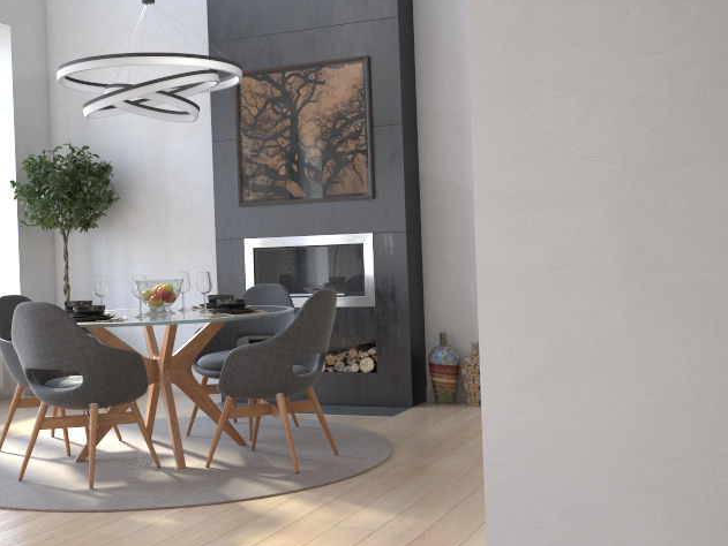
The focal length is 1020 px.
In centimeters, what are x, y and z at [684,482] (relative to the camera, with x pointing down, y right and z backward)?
(41, 63, -205)

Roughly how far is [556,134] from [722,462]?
722 mm

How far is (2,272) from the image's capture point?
8.16 metres

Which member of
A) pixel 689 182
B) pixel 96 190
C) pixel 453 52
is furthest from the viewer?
pixel 96 190

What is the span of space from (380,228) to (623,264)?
5.01 m

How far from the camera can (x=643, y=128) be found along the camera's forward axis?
205cm

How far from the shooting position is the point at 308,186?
7.24 meters

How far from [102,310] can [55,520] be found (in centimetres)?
119

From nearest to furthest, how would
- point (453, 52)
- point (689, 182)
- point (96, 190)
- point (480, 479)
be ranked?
1. point (689, 182)
2. point (480, 479)
3. point (453, 52)
4. point (96, 190)

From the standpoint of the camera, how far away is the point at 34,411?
24.1 ft

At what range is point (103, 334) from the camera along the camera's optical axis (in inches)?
214

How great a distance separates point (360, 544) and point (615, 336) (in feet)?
6.40

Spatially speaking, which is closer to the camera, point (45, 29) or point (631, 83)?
point (631, 83)

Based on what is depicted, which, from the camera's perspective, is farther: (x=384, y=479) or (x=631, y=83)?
(x=384, y=479)

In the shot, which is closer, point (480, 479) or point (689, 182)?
point (689, 182)

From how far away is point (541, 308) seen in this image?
84.2 inches

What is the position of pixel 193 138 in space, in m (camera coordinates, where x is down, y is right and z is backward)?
(-1.06, -1.34, -7.97)

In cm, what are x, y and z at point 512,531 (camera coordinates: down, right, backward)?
(54, 31, -218)

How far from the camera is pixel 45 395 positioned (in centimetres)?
487

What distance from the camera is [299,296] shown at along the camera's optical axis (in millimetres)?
7323

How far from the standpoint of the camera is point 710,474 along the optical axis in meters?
2.03

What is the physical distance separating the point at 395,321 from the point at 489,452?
191 inches

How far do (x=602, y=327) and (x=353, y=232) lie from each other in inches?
200
